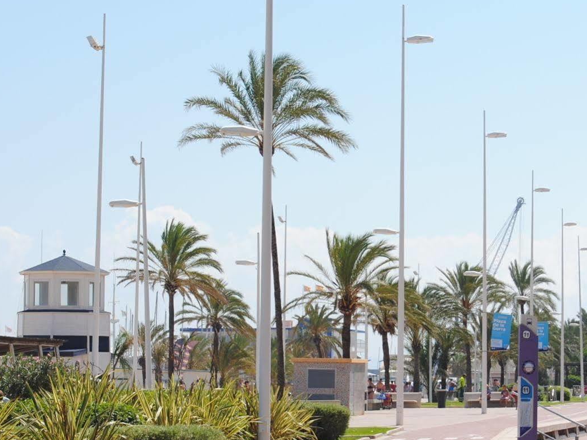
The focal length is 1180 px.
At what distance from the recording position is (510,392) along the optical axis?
228 feet

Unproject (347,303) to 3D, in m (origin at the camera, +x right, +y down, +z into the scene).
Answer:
(2.55, 3.90, 54.85)

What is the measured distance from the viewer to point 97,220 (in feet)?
129

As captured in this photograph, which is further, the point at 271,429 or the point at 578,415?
the point at 578,415

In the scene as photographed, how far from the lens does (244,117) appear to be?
1362 inches

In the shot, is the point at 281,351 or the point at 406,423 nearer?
the point at 281,351

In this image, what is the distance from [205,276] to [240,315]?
61.4 feet

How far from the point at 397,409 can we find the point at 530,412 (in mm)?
23460

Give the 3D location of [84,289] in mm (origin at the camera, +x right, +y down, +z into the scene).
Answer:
(-8533, 2870, 48655)

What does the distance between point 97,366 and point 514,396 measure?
110ft

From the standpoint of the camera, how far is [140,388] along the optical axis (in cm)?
2403

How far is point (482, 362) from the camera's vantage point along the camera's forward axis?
57.2m

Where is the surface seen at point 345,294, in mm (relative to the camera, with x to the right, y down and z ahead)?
(2406, 3459, 54662)

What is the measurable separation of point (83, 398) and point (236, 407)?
6051 millimetres

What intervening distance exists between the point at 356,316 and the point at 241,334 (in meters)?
22.1

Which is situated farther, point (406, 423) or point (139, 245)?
point (139, 245)

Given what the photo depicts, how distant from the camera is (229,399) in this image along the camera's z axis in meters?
24.9

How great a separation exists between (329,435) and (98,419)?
10.9 meters

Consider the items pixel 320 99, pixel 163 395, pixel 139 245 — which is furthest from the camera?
pixel 139 245

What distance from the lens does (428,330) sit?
66.6 m

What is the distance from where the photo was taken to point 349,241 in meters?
54.3

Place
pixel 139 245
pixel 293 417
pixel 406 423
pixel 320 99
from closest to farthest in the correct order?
pixel 293 417, pixel 320 99, pixel 406 423, pixel 139 245

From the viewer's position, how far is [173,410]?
21.3 metres
